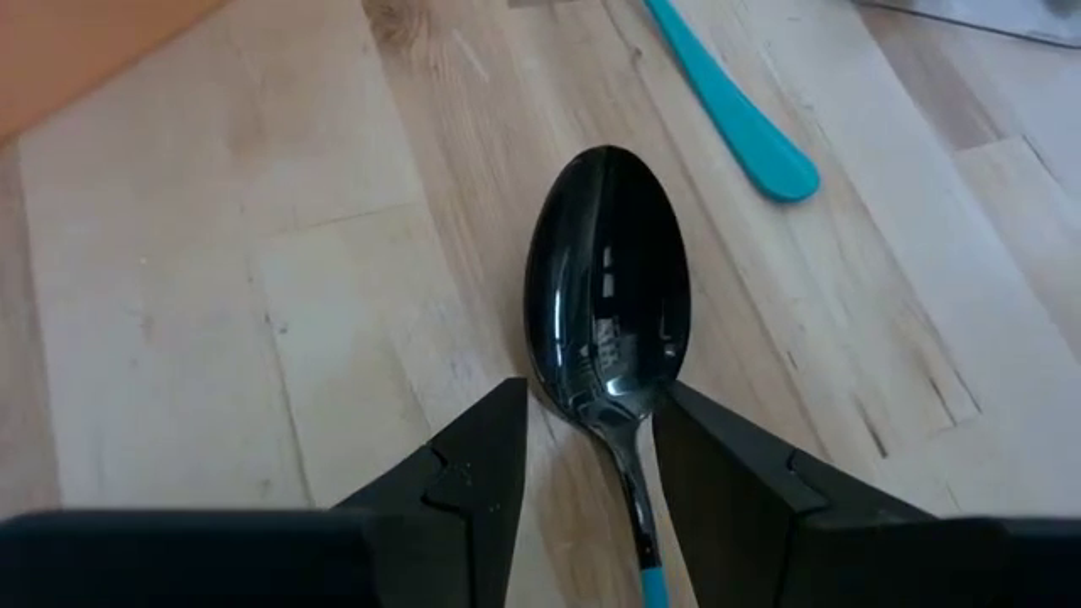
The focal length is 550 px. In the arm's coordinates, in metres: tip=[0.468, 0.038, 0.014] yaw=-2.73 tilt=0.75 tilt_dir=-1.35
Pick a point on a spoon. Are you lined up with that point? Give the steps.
Spoon: at (605, 269)
Where the gripper would land, going straight down: (577, 414)
Offset right in the image: about 0.005 m
Offset up in the image: about 0.032 m
Image right, in the arm's axes = (cos(yaw), sin(yaw)) = (cos(-2.73), sin(-2.73)) = (-0.916, -0.400)
Image up, in the arm's axes = (-sin(yaw), cos(yaw)) = (0.400, -0.916)
Move = offset right * image right + offset up * image up = 0.005 * (-0.916, -0.400) + 0.032 * (0.400, -0.916) = (0.008, -0.031) m
Target = tip + move = (0.468, 0.038) + (0.008, -0.031) = (0.476, 0.007) m
Distance to move = sqrt(0.008^2 + (-0.031)^2) = 0.032 m
Lined up (within 0.02 m)? 0.032 >= 0.02, so no
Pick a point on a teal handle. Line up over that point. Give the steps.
Teal handle: at (782, 171)
Where the gripper would land, going straight down: (577, 414)
Offset right in the image: about 0.068 m
Offset up in the image: about 0.079 m
Image right, in the arm's axes = (cos(yaw), sin(yaw)) = (cos(-2.73), sin(-2.73)) = (-0.916, -0.400)
Image up, in the arm's axes = (-sin(yaw), cos(yaw)) = (0.400, -0.916)
Move = offset right * image right + offset up * image up = 0.068 * (-0.916, -0.400) + 0.079 * (0.400, -0.916) = (-0.031, -0.100) m
Target = tip + move = (0.468, 0.038) + (-0.031, -0.100) = (0.437, -0.062) m
Distance to move = sqrt((-0.031)^2 + (-0.100)^2) = 0.105 m
Lined up before the move (within 0.02 m)? 0.105 >= 0.02, so no
